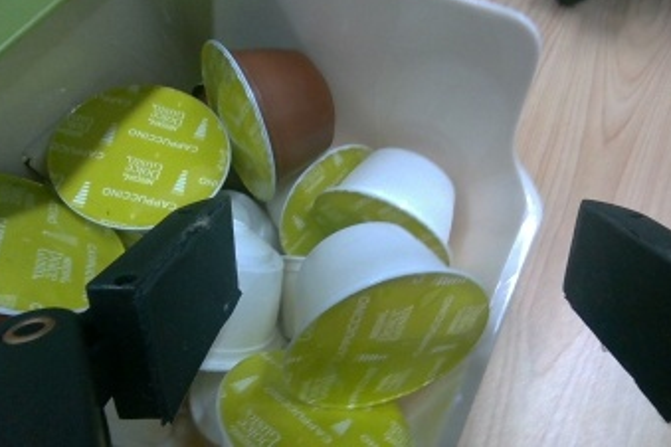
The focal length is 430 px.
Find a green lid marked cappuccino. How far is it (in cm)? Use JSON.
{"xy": [137, 155], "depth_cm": 13.6}
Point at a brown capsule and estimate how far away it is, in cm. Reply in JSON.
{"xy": [286, 105], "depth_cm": 12.6}
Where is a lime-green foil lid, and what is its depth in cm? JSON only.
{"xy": [377, 313], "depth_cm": 9.7}
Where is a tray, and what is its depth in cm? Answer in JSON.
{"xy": [418, 62], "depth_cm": 13.5}
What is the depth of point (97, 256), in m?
0.123
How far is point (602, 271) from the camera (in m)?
0.086
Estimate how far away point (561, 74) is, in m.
0.241
